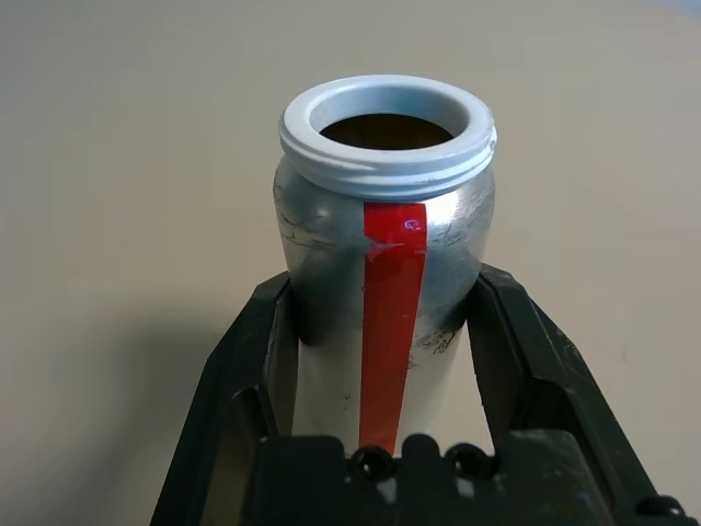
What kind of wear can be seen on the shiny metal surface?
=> Dark scratches and scuffs
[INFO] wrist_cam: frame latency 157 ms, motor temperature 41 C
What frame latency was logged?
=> 157 ms
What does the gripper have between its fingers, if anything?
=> It has a silver metal container with a pale rim and a red stripe.
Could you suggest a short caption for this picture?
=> Striped metal container between black gripper jaws
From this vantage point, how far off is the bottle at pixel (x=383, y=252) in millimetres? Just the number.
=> 83
